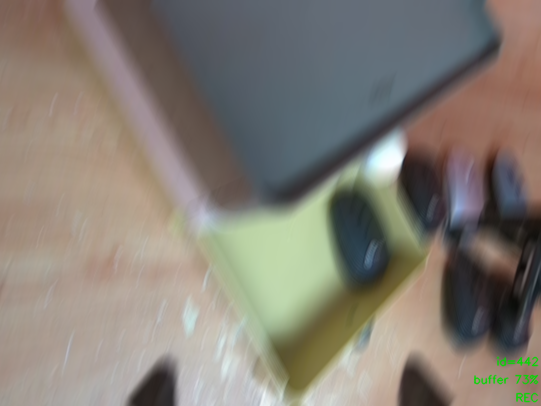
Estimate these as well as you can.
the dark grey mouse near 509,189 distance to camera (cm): 50.9
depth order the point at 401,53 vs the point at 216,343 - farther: point at 216,343
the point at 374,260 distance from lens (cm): 40.0
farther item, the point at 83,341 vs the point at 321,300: point at 321,300
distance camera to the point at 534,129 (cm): 59.5
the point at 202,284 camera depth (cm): 35.6
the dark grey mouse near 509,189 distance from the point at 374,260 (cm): 25.8
